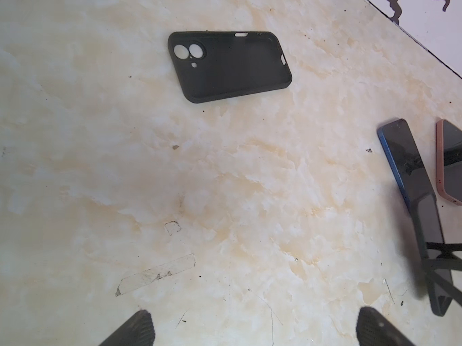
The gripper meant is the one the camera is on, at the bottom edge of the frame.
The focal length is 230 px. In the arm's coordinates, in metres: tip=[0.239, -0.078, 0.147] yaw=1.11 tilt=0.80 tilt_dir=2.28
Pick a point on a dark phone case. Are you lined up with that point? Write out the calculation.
Dark phone case: at (240, 64)
Where the gripper would land, going straight down: (196, 288)
Offset right in the picture ≈ 0.036 m
Offset up in the picture ≈ 0.246 m
Picture right, in the arm's axes = (cos(yaw), sin(yaw)) = (cos(1.11), sin(1.11)) = (0.445, 0.896)
Picture up, in the arm's axes = (-sin(yaw), cos(yaw)) = (-0.896, 0.445)
Move = offset right × picture right + offset up × picture up = 0.036 × (0.445, 0.896) + 0.246 × (-0.896, 0.445) = (-0.204, 0.142) m
Goal = tip + move = (0.239, -0.078) + (-0.204, 0.142) = (0.035, 0.064) m
Length of the move = √((-0.204)² + 0.142²) = 0.249 m
Lined up (within 0.02 m)? 0.249 ≥ 0.02, so no
